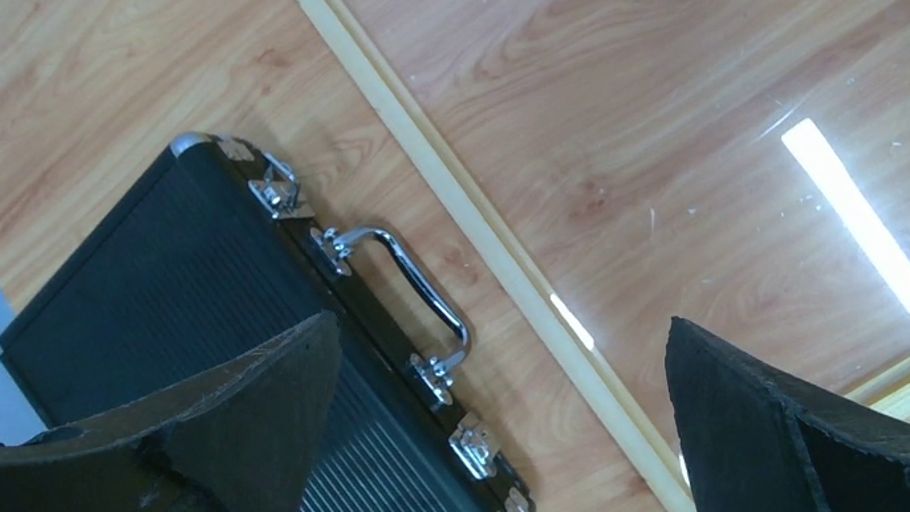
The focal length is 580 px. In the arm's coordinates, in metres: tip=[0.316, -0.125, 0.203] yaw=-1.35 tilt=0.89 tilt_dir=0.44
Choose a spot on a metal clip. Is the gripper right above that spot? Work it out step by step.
Metal clip: at (472, 443)
Spot straight below the gripper: (583, 280)
Gap right in the image ~ -0.052 m
Gap up in the image ~ -0.086 m
Image right, in the arm's axes = (cos(yaw), sin(yaw)) = (cos(-1.35), sin(-1.35)) = (0.219, -0.976)
Image up, in the arm's axes = (-sin(yaw), cos(yaw)) = (0.976, 0.219)
Move = gap right * image right + gap up * image up = -0.052 * (0.219, -0.976) + (-0.086) * (0.976, 0.219) = (-0.095, 0.032) m
Target = tip + move = (0.316, -0.125) + (-0.095, 0.032) = (0.221, -0.093) m
Length of the move = sqrt((-0.095)**2 + 0.032**2) = 0.100 m
Lined up (within 0.02 m)? 0.100 >= 0.02, so no
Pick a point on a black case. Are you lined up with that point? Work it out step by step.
Black case: at (203, 268)
Spot straight below the gripper: (583, 280)
Gap right in the image ~ -0.201 m
Gap up in the image ~ 0.005 m
Image right, in the arm's axes = (cos(yaw), sin(yaw)) = (cos(-1.35), sin(-1.35)) = (0.219, -0.976)
Image up, in the arm's axes = (-sin(yaw), cos(yaw)) = (0.976, 0.219)
Move = gap right * image right + gap up * image up = -0.201 * (0.219, -0.976) + 0.005 * (0.976, 0.219) = (-0.039, 0.197) m
Target = tip + move = (0.316, -0.125) + (-0.039, 0.197) = (0.277, 0.072) m
Length of the move = sqrt((-0.039)**2 + 0.197**2) = 0.201 m
Lined up (within 0.02 m)? 0.201 >= 0.02, so no
